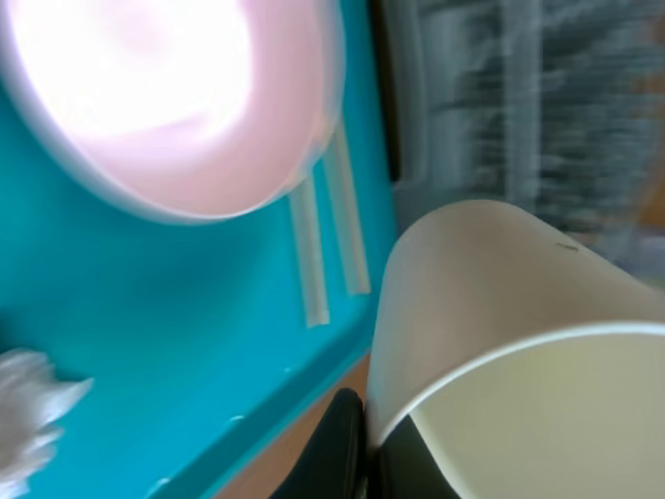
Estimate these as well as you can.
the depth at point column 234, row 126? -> 20.7 centimetres
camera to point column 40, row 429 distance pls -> 15.5 centimetres
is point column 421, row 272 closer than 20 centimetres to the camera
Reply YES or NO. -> YES
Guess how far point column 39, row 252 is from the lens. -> 17.0 centimetres
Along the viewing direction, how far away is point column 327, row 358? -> 30.4 centimetres
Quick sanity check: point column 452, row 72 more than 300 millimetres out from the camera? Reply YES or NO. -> NO
